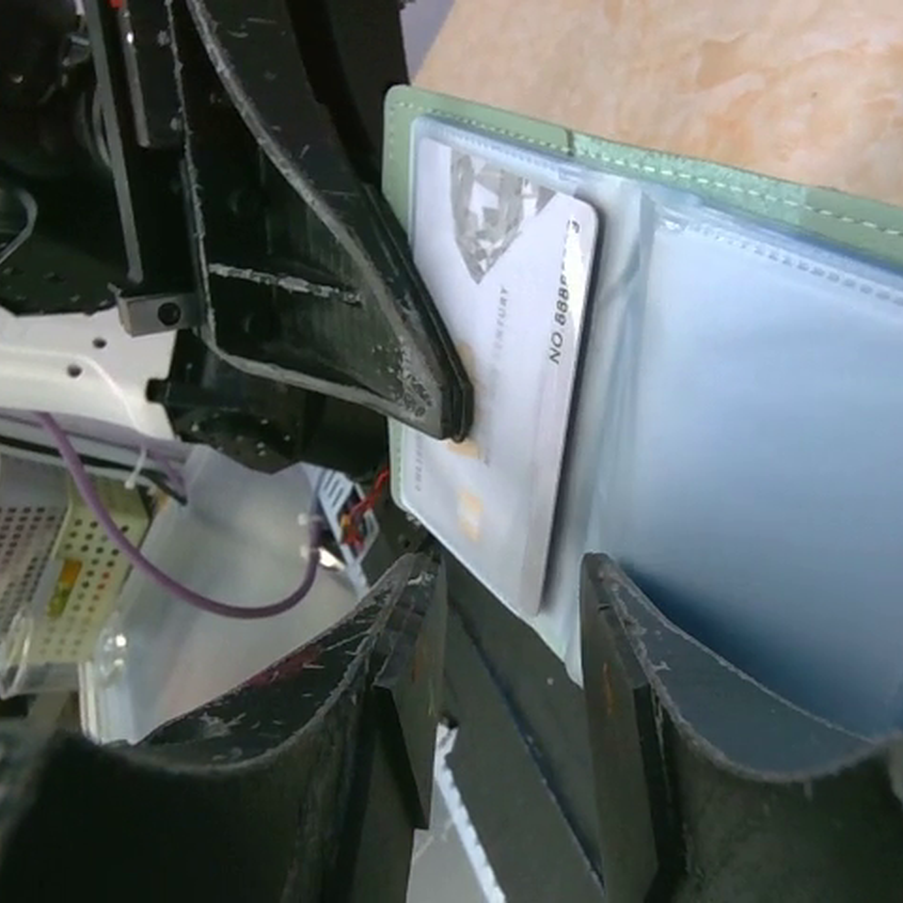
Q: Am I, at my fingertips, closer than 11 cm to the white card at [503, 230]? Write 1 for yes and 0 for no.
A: 1
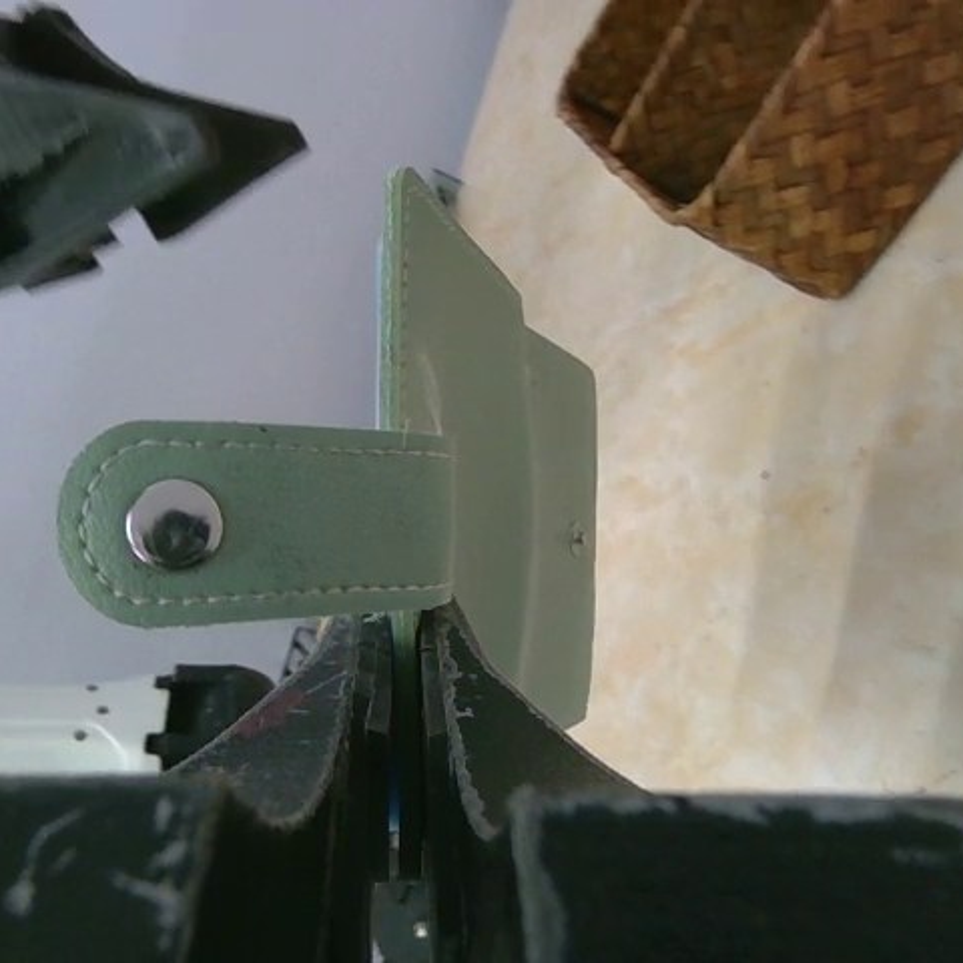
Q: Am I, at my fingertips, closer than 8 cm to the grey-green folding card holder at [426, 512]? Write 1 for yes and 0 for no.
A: 1
